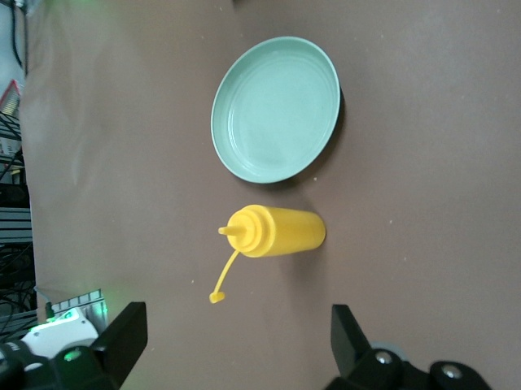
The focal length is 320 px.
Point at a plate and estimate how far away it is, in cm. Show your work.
Position in the image: (275, 107)
Endpoints: (241, 178), (309, 41)
Size in pixels = √((309 - 241)² + (178 - 41)²) = 153 px
Real size ≈ 19.8 cm
Depth = focal length · real size / size in pixels = 320 · 19.8 / 153 = 41.4 cm
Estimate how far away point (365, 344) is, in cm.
11.4
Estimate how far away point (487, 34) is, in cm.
32.2
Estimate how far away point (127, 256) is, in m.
0.591
